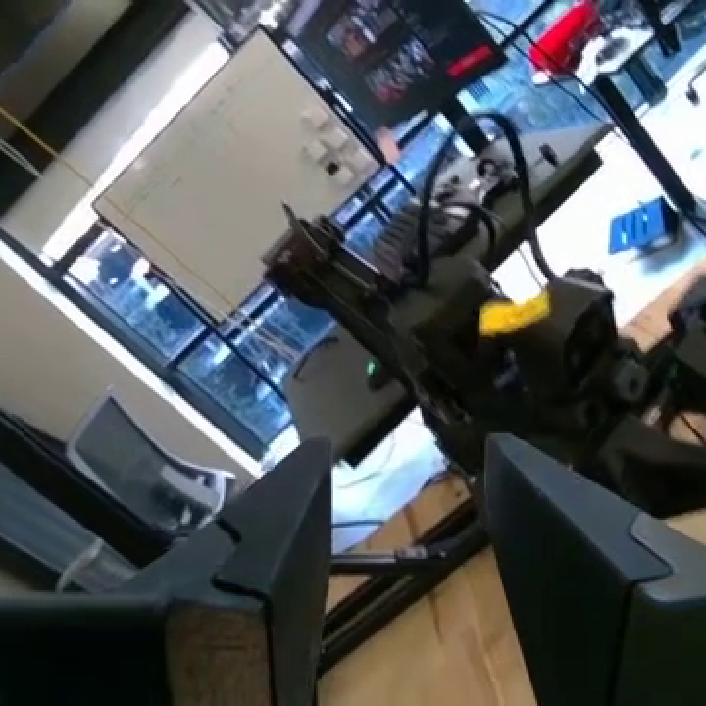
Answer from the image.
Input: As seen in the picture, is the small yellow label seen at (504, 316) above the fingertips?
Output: Yes.
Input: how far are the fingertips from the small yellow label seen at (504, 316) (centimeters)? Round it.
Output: That's about 24 cm.
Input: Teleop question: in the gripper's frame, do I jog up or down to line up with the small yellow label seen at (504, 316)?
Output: Move down.
